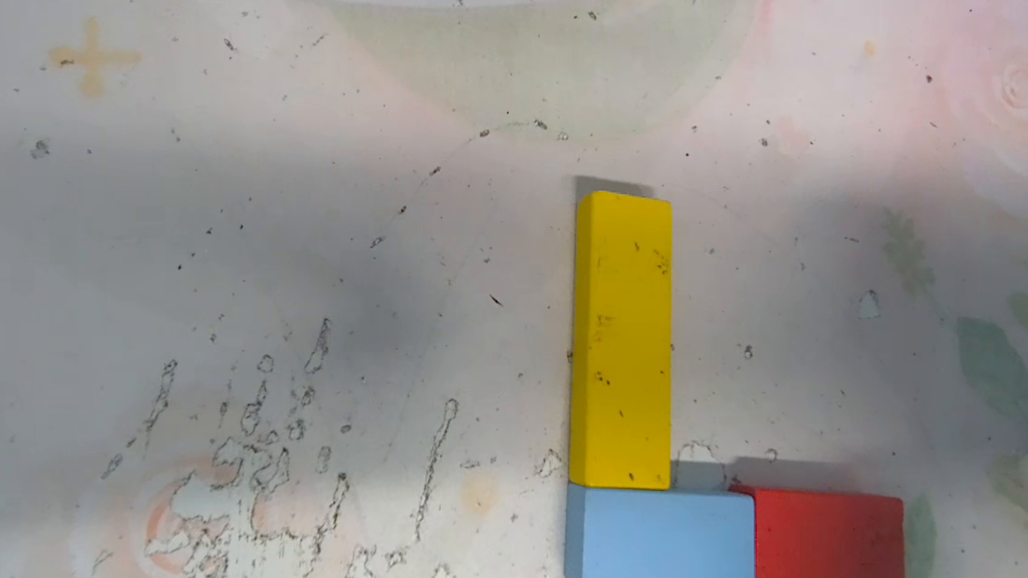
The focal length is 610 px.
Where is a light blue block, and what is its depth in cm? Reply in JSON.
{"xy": [644, 543], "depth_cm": 18.9}
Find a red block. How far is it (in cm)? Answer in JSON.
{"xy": [826, 535], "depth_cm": 20.5}
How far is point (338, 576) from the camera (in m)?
0.18
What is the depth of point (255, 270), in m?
0.19
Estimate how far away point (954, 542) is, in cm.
23.5
